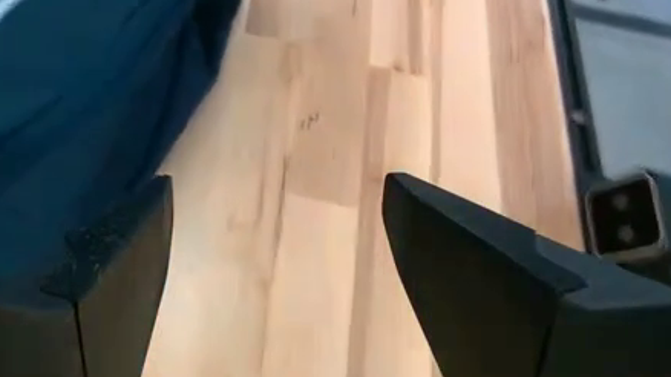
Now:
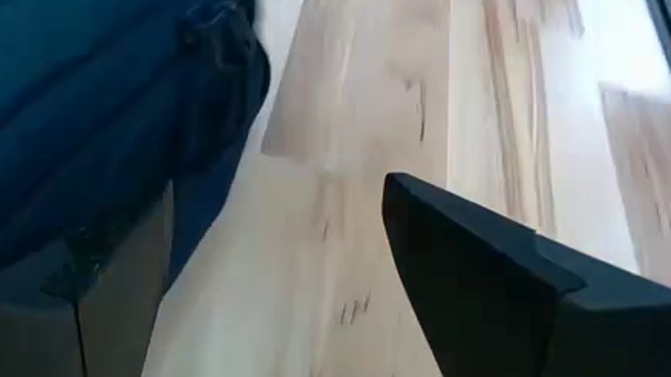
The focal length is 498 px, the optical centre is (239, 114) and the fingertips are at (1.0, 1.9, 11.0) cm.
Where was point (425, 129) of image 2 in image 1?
[356, 10]
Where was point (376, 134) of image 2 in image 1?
[321, 14]
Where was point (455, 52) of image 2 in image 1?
out of view
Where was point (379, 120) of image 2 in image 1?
[324, 5]
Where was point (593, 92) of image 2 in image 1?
out of view
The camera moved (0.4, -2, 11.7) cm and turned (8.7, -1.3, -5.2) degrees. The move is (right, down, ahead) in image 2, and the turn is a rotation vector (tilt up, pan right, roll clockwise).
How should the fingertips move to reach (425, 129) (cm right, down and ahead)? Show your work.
Same point in image 1: (356, 10)
Lens distortion: small
With the camera's turn undone = (356, 10) rotated by (-8.7, 1.3, 5.2) degrees = (371, 98)
Disparity in x = 371 - 425 = -54 px
Pixels from centre = 371 - 239 = 132 px
Depth = (focal length * move right - pixels from centre * move ahead) / disparity = (498 * 0.4 - 132 * 11.7) / (-54) = (199.2 - 1544.4) / (-54) = -1345.2 / (-54) = 24.9 cm
Right of the camera = (x - centre x) * depth / focal length = (425 - 239) * 24.9 / 498 = 9.3 cm
Down from the camera = (y - centre y) * depth / focal length = (129 - 114) * 24.9 / 498 = 0.8 cm
Offset = (right, down, depth) - fingertips = (9.3, 0.8, 24.9) - (1.0, 1.9, 11.0) = (8.3, -1.1, 13.9) cm
Between the fingers? no
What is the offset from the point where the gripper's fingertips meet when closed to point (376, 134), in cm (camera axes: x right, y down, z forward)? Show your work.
Same point in image 1: (321, 14)
Lens distortion: small
With the camera's turn undone = (321, 14) rotated by (-8.7, 1.3, 5.2) degrees = (336, 99)
Disparity in x = 336 - 376 = -40 px
Pixels from centre = 336 - 239 = 97 px
Depth = (focal length * move right - pixels from centre * move ahead) / disparity = (498 * 0.4 - 97 * 11.7) / (-40) = (199.2 - 1134.9) / (-40) = -935.7 / (-40) = 23.4 cm
Right of the camera = (x - centre x) * depth / focal length = (376 - 239) * 23.4 / 498 = 6.4 cm
Down from the camera = (y - centre y) * depth / focal length = (134 - 114) * 23.4 / 498 = 0.9 cm
Offset = (right, down, depth) - fingertips = (6.4, 0.9, 23.4) - (1.0, 1.9, 11.0) = (5.4, -1.0, 12.4) cm
Between the fingers? no
